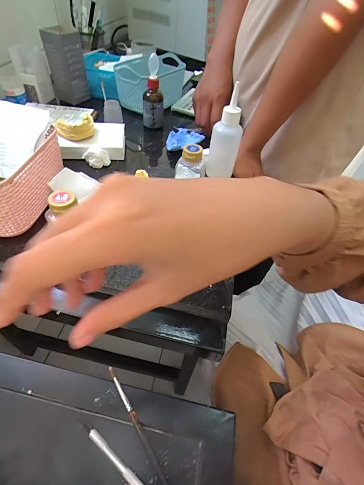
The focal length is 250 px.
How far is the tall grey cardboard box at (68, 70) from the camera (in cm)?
58.7
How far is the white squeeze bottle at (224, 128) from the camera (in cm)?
39.8
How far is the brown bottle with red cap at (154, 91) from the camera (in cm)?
52.0
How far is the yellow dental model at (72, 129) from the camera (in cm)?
45.8
